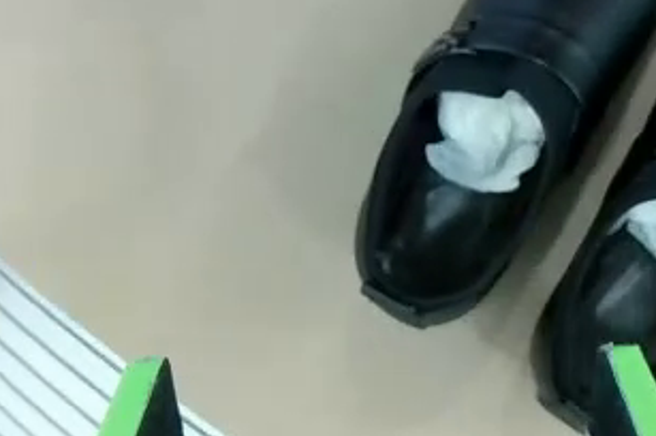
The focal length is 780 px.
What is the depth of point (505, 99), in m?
0.304
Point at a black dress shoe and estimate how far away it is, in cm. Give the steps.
Pixel: (567, 5)
Endpoints: (456, 18), (602, 112)
Span in pixels = √((602 − 456)² + (112 − 18)²) = 174 px
Real span ≈ 7.7 cm
Depth = focal length × real span / span in pixels = 780 × 7.7 / 174 = 34.5 cm
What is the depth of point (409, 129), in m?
0.327
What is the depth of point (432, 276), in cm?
31.1
